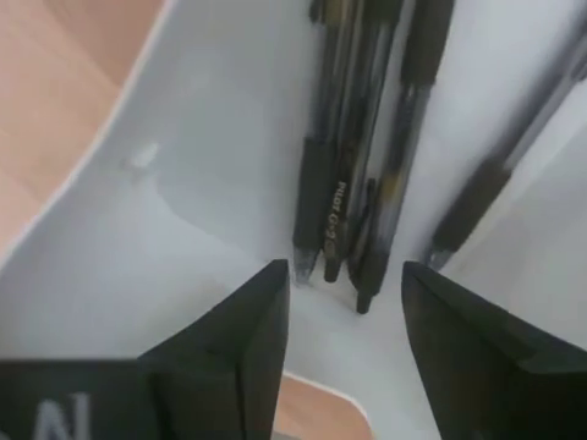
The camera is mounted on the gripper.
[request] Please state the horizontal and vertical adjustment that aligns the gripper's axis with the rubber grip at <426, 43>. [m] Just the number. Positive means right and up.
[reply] [0.024, 0.064]
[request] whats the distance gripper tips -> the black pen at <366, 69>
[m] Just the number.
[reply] 0.068
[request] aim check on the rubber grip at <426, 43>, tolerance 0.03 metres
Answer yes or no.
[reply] No
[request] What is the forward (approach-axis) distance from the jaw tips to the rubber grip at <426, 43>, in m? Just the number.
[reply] 0.037
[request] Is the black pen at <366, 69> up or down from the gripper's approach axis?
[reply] up
